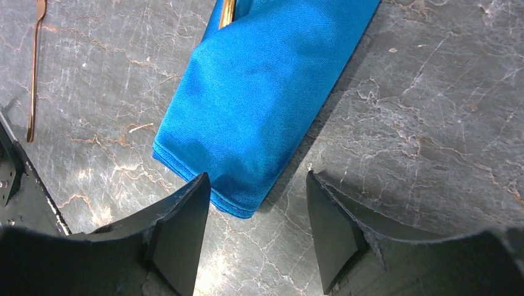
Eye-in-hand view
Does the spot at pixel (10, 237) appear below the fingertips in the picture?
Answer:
yes
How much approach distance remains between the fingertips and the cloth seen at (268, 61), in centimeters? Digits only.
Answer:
4.4
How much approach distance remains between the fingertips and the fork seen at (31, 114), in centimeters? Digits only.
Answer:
17.0
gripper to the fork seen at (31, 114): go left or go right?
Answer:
left
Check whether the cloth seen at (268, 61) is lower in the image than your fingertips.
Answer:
no
